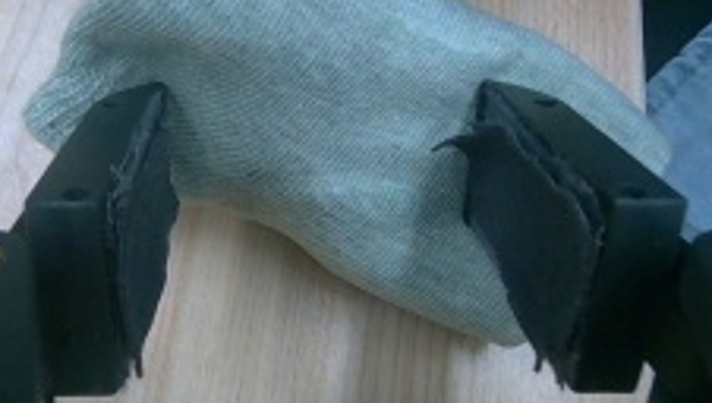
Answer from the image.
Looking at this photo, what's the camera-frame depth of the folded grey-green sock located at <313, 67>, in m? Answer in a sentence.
The distance between the lens and the folded grey-green sock located at <313, 67> is 0.089 meters.
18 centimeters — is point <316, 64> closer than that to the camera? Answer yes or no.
yes
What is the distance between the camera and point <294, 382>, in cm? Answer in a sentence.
The camera is separated from point <294, 382> by 12.1 centimeters.
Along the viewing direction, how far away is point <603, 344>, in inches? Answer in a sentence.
Relative to the camera, point <603, 344> sits at a depth of 3.2 inches.
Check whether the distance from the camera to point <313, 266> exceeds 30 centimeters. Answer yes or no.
no
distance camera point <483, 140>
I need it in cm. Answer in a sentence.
Seen from the camera, point <483, 140> lies at a depth of 9.4 centimeters.
